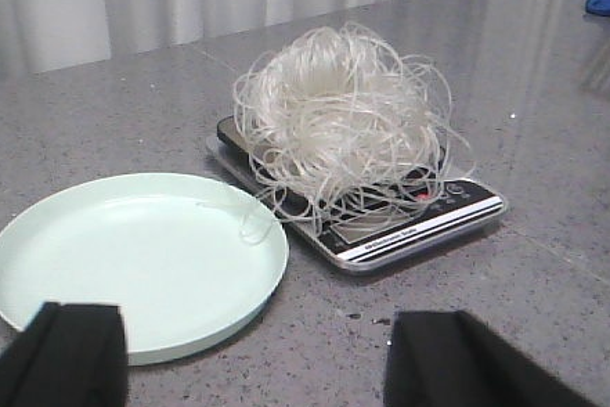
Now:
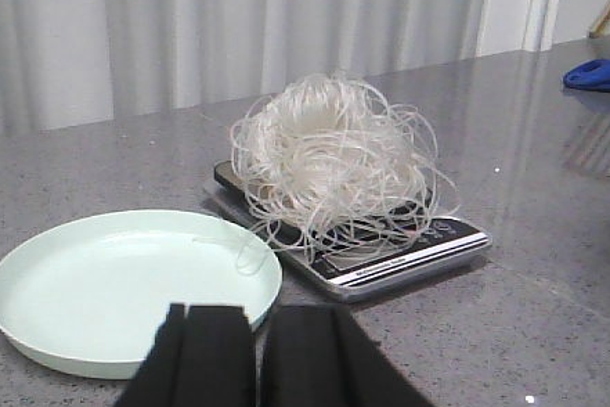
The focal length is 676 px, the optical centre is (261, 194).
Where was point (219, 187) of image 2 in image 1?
[222, 145]
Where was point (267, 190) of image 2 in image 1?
[273, 155]
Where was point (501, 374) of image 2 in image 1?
hidden
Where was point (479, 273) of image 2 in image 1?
[492, 239]
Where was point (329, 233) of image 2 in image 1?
[338, 202]
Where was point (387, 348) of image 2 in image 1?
hidden
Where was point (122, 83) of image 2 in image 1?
[119, 19]
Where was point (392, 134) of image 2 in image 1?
[404, 95]
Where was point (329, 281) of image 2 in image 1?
[337, 256]
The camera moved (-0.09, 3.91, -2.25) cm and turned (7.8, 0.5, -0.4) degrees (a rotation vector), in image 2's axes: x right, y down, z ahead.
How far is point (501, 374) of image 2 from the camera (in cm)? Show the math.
In image 1: hidden, so can't triangulate
Depth ~ 38.3 cm
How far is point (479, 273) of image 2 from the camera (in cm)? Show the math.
In image 1: (492, 239)
Lens distortion: small
Without the rotation = (492, 239) rotated by (-7.8, -0.5, 0.4) degrees = (489, 334)
Parallax in y = 334 - 273 = 61 px
Pixels from centre = 334 - 194 = 140 px
Depth = (focal length * move down - pixels from centre * move ahead) / parallax = (676 * 3.91 - 140 * (-2.25)) / 61 = (2643.16 - (-315)) / 61 = 2958.16 / 61 = 48.5 cm
